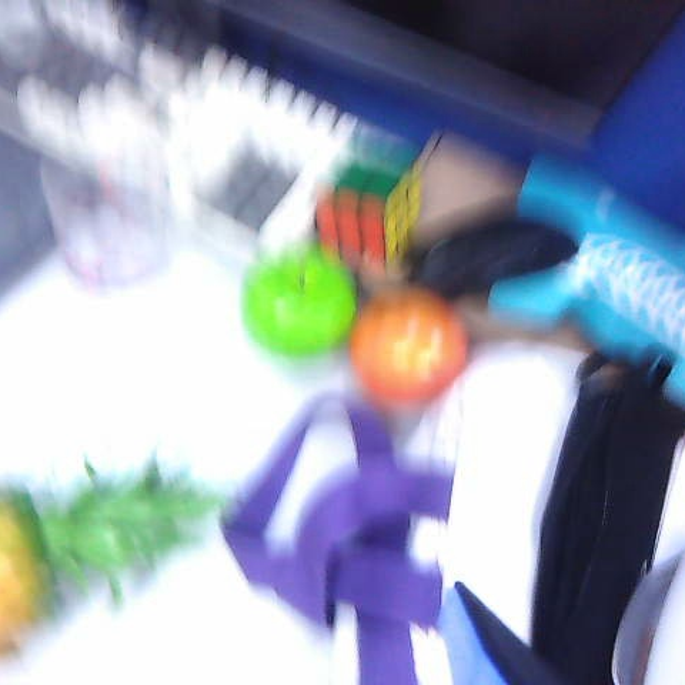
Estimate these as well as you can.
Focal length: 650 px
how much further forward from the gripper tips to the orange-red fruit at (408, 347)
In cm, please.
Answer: About 28.3 centimetres, forward only.
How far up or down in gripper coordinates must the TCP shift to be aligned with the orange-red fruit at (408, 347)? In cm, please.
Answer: The up/down move of the end effector in its own frame that lines it up with the orange-red fruit at (408, 347) is 13.3 centimetres down.
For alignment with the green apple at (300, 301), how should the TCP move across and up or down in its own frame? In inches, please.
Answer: The in-plane displacement from the gripper axis to the green apple at (300, 301) amounts to 1.2 inches to the right and 4.5 inches down.
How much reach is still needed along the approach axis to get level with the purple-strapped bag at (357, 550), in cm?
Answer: About 17.9 centimetres along the axis.
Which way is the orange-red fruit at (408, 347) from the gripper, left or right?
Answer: It's right for the orange-red fruit at (408, 347).
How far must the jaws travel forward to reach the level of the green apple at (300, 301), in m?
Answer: 0.305 metres.
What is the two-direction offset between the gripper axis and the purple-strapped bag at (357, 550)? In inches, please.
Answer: You'd move 2.3 inches to the right and 7.8 inches down.
